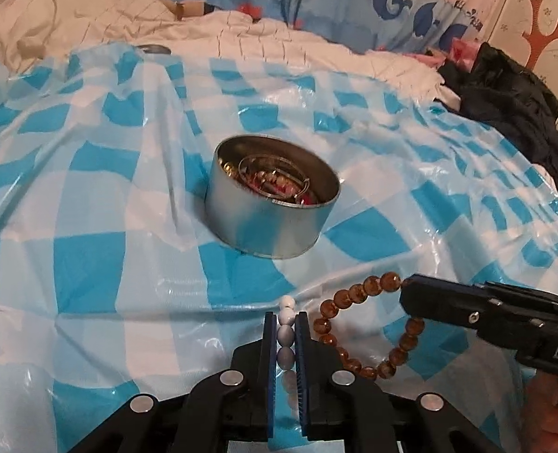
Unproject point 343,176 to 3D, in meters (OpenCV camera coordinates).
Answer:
(0.065, -0.051, 0.286)

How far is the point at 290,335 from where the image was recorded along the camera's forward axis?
0.112 meters

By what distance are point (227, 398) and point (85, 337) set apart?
0.122 meters

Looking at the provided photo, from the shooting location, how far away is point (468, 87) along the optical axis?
73.2cm

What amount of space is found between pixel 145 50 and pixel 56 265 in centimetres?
56.0

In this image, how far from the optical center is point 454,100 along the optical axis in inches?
31.33

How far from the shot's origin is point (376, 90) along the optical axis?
0.529m

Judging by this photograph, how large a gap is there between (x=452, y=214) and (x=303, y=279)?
0.575 ft

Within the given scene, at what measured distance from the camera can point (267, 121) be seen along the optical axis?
1.175 ft

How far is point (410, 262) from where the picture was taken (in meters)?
0.220

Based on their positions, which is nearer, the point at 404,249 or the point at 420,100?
the point at 404,249

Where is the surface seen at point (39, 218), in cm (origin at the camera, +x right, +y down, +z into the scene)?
(-17.0, -1.0, 15.5)

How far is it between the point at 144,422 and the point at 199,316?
0.105m

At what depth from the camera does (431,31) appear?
103.7 centimetres

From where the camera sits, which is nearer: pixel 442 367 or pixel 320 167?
pixel 442 367

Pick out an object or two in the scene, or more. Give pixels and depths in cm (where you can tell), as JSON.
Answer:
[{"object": "round tin", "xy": [273, 203], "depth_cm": 17.6}, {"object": "blue checked plastic sheet", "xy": [72, 271], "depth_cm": 15.2}, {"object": "white bead bracelet", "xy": [286, 339]}]

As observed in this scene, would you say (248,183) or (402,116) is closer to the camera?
(248,183)

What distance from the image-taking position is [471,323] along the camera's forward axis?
0.109 metres
